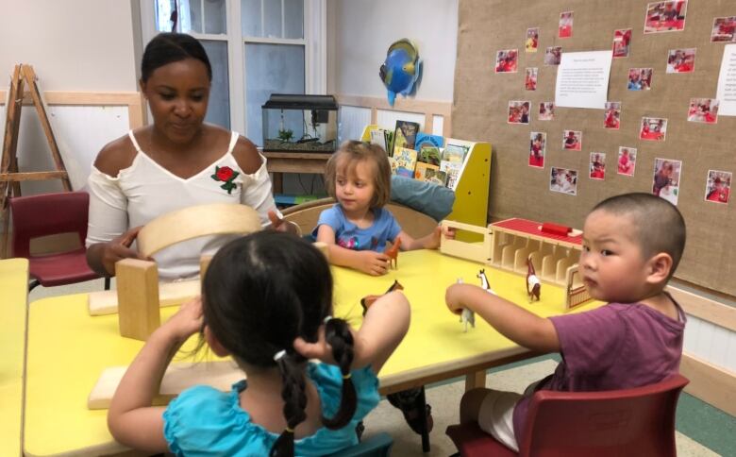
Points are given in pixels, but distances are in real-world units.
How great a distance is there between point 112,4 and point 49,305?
3.21 meters

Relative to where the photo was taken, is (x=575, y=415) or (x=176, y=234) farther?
(x=176, y=234)

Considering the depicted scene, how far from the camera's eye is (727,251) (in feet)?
6.89

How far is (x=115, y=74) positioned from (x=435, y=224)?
2.59 meters

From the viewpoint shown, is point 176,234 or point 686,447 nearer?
point 176,234

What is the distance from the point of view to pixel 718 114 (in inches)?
81.5

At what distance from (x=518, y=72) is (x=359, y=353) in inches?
91.4

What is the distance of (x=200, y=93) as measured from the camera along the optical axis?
60.2 inches

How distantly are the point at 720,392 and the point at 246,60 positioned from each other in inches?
157

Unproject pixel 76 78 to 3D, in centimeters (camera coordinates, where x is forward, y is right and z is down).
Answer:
(394, -192, -99)

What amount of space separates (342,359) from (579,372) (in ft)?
1.70

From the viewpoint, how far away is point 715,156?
2.10m

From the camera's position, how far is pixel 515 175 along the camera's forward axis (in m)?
2.96

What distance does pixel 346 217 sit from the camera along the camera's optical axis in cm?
203

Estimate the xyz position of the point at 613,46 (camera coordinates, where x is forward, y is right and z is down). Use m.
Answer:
(2.41, 0.99, -0.73)

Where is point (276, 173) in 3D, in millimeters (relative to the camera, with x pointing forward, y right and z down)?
(4648, -709, -430)

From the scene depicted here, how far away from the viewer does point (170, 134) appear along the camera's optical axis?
1.56 metres

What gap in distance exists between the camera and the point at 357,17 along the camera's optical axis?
450cm

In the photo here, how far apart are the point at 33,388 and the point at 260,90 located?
4206 mm

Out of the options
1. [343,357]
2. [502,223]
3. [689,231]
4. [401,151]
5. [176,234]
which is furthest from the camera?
[401,151]

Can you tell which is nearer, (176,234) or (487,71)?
(176,234)

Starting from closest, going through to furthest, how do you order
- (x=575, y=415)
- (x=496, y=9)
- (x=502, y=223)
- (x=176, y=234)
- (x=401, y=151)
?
(x=575, y=415), (x=176, y=234), (x=502, y=223), (x=496, y=9), (x=401, y=151)

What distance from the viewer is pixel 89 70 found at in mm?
3955
